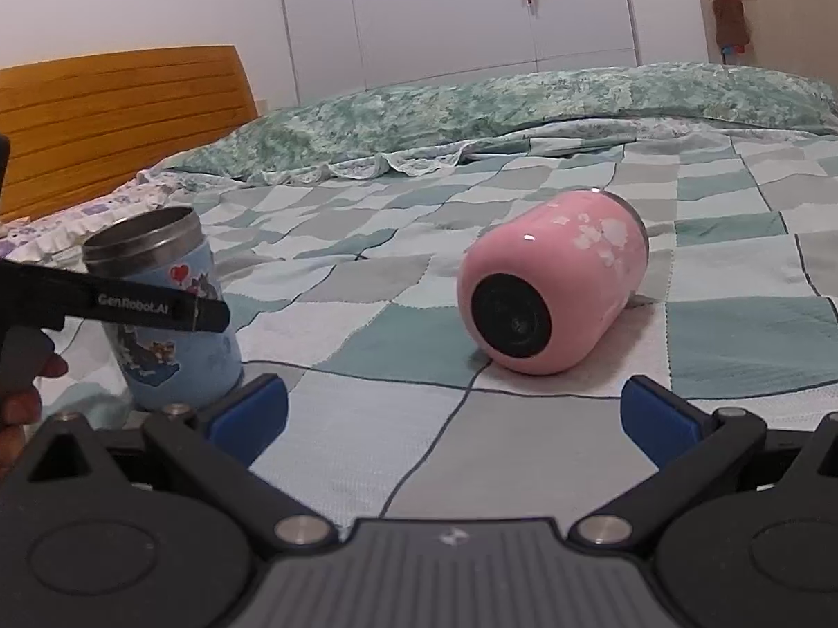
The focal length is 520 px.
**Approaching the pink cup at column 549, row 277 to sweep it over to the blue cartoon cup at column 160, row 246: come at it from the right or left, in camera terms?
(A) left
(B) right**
(B)

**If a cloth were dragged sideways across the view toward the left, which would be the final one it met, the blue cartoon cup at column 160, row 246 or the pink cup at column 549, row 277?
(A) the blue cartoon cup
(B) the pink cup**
(A)

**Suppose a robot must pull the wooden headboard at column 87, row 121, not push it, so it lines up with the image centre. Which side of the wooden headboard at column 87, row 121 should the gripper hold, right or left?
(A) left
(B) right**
(B)

